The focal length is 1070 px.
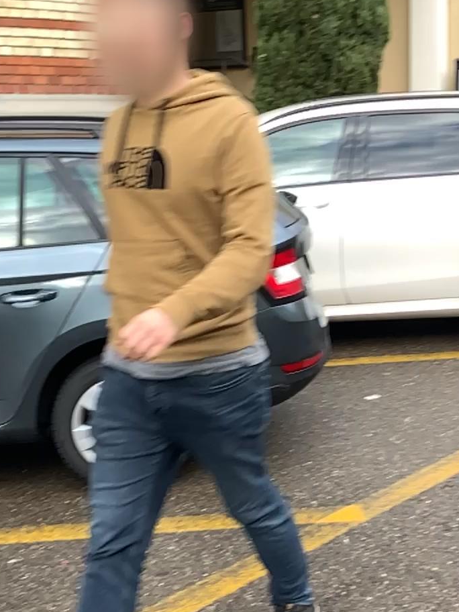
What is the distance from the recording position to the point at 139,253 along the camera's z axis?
255 cm

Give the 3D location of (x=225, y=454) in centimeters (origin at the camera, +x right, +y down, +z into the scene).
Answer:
(-1, 37, 268)

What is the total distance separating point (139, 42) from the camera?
250 centimetres

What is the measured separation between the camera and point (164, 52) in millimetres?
2489

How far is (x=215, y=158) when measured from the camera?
2.47 meters

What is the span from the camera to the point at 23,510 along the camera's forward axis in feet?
13.9

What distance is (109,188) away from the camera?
2.60 metres

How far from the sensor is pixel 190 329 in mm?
2445

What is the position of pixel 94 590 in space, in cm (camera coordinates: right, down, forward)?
(-33, 70, 261)

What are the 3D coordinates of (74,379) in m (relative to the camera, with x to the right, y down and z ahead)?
(-0.62, 0.29, 4.31)

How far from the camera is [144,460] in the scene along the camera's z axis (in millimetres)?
2653

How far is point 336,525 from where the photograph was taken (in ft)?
12.9
